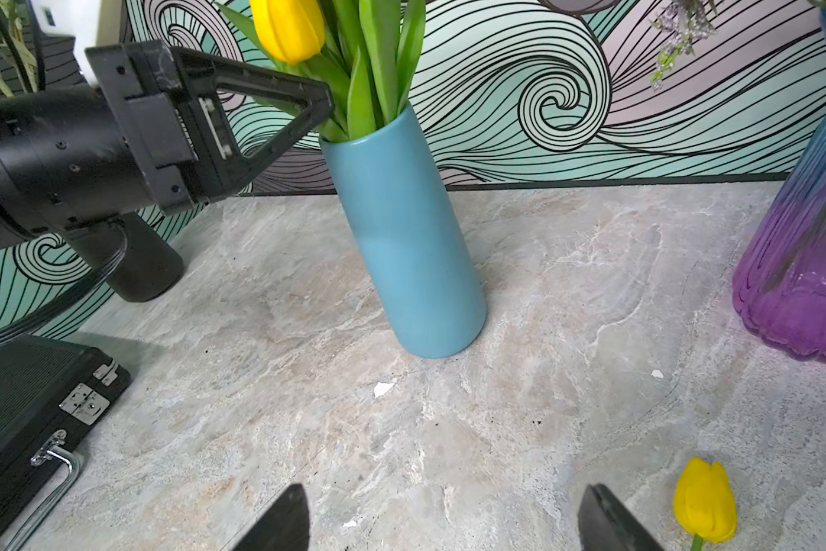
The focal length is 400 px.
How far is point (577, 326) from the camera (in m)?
0.393
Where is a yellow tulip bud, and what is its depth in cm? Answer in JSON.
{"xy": [702, 500], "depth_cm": 25.3}
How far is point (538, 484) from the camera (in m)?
0.307
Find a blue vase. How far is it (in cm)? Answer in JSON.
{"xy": [383, 167], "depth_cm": 27.3}
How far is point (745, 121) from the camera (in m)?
0.460
